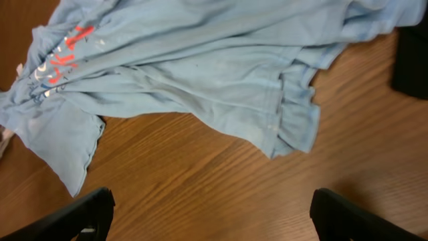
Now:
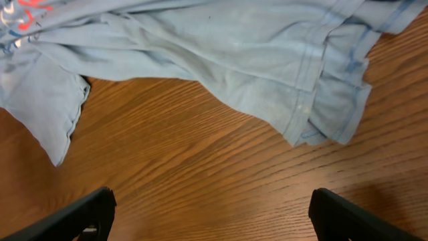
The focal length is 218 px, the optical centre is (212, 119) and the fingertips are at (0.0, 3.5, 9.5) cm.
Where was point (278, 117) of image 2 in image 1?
[255, 136]
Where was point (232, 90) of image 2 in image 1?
[218, 118]
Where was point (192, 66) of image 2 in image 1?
[187, 102]
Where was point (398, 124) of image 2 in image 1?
[345, 134]
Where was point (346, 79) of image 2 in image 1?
[300, 103]
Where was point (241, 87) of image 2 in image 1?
[224, 115]
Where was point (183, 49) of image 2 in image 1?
[179, 89]
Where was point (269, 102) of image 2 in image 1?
[247, 124]
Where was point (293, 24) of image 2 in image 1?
[257, 66]
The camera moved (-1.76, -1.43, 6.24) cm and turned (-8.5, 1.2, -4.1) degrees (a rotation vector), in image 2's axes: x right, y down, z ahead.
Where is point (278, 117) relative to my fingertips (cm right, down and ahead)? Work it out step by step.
In image 1: (255, 136)
Lens distortion: small
With the camera's turn undone = (255, 136) rotated by (8.5, -1.2, 4.1) degrees = (250, 106)
Parallax in x = 250 - 278 = -28 px
Pixels from centre = 250 - 212 = 38 px
Depth = (focal length * move right - pixels from centre * move ahead) / parallax = (218 * (-1.76) - 38 * 6.24) / (-28) = (-383.68 - 237.12) / (-28) = -620.8 / (-28) = 22.2 cm
Right of the camera = (x - centre x) * depth / focal length = (278 - 212) * 22.2 / 218 = 6.7 cm
Down from the camera = (y - centre y) * depth / focal length = (117 - 119) * 22.2 / 218 = -0.2 cm
From the fingertips = (right, down, depth) - fingertips = (6.7, -0.2, 22.2) - (0.0, 3.5, 9.5) = (6.7, -3.7, 12.7) cm
Would the fingertips close on that exact spot? no
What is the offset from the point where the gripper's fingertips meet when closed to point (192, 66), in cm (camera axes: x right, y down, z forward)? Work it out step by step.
In image 1: (187, 102)
Lens distortion: small
With the camera's turn undone = (187, 102) rotated by (8.5, -1.2, 4.1) degrees = (184, 67)
Parallax in x = 184 - 192 = -8 px, too small to triangulate
Depth: about 23.4 cm
Right of the camera = (x - centre x) * depth / focal length = (192 - 212) * 23.4 / 218 = -2.1 cm
Down from the camera = (y - centre y) * depth / focal length = (66 - 119) * 23.4 / 218 = -5.7 cm
From the fingertips = (right, down, depth) - fingertips = (-2.1, -5.7, 23.4) - (0.0, 3.5, 9.5) = (-2.1, -9.2, 13.9) cm
Would the fingertips close on that exact spot? no
